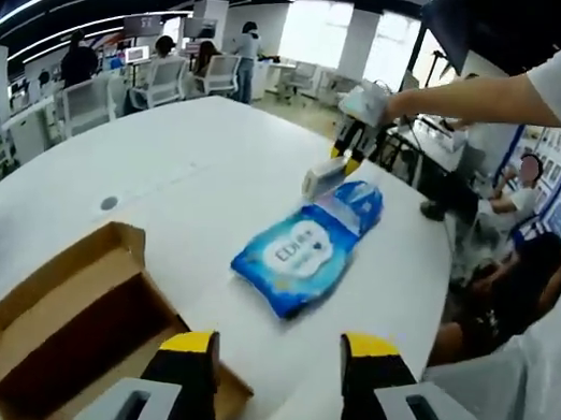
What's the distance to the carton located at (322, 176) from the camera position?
Approximately 42.7 centimetres.

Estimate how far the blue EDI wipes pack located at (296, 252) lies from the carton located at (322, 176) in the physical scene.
Approximately 18.0 centimetres.

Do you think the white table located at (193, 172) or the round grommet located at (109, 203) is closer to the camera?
The round grommet.

